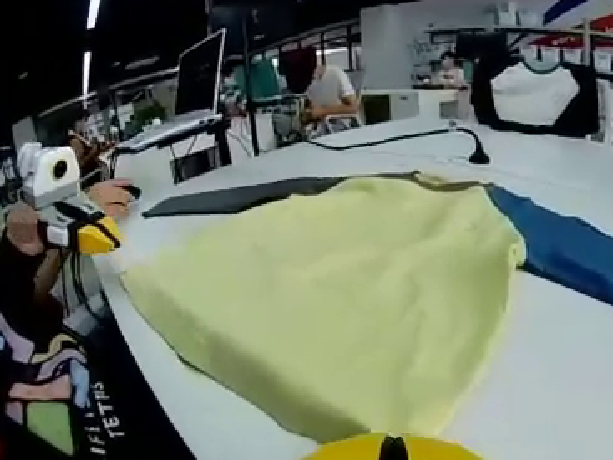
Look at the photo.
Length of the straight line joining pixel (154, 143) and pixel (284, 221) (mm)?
584 millimeters

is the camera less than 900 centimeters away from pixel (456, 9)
Yes

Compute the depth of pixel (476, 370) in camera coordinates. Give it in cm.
17.0 centimeters

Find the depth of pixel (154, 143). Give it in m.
0.821 meters

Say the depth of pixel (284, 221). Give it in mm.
422 millimeters

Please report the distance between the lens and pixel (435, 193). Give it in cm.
43.1 centimeters

